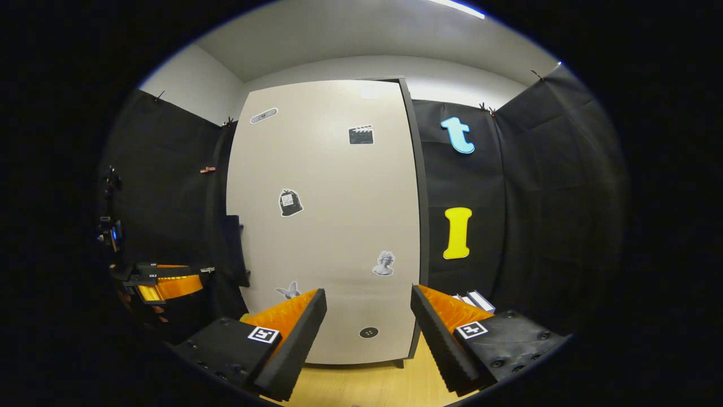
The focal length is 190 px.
please estimate depth for the surface at column 225, row 160
Measure in meters.
0.844
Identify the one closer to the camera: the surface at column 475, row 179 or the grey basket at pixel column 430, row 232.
not in this picture
